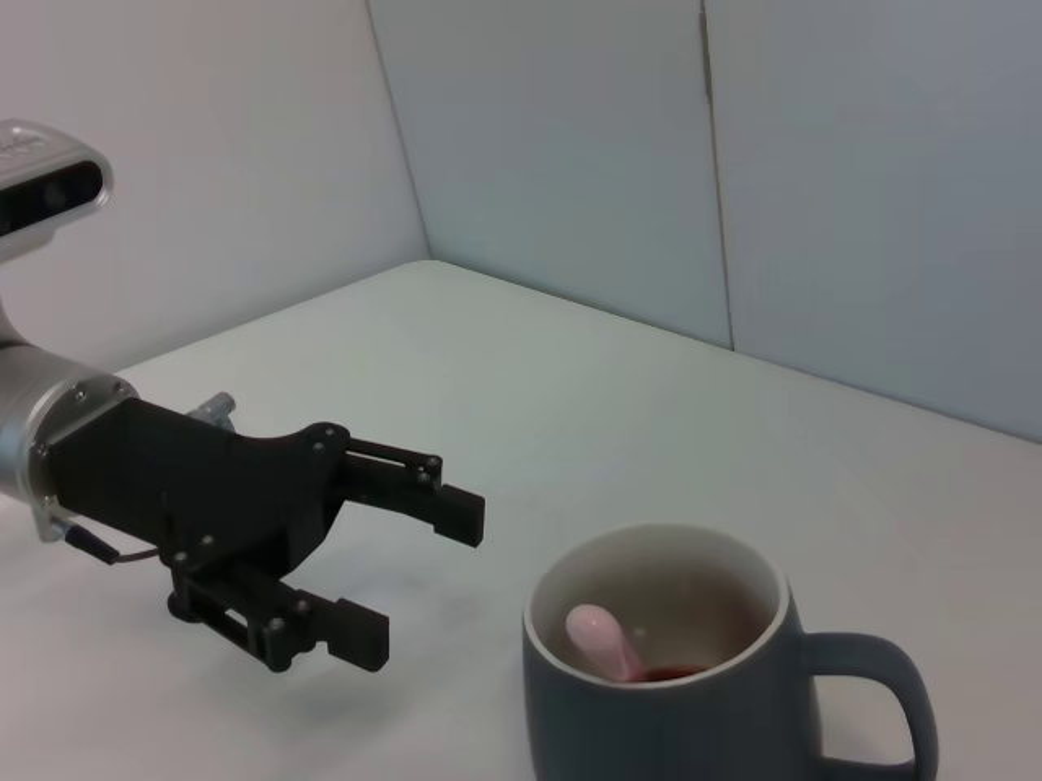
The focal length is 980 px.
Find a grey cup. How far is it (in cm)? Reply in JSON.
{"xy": [707, 602], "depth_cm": 32.3}
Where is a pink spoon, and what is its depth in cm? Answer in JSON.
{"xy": [595, 630], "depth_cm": 31.1}
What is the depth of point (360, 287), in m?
0.889
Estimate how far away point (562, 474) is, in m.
0.538
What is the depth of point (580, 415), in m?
0.595
